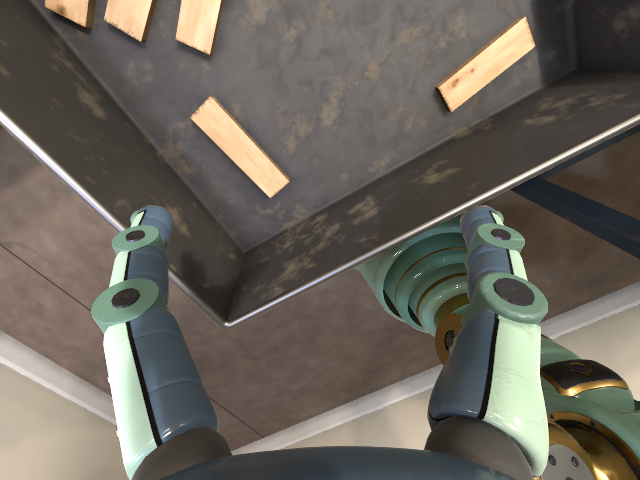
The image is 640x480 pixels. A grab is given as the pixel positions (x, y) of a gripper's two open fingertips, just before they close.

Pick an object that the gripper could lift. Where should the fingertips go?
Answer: [[472, 46], [490, 86]]

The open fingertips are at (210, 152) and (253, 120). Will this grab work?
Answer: Yes

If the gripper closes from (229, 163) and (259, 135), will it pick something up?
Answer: Yes

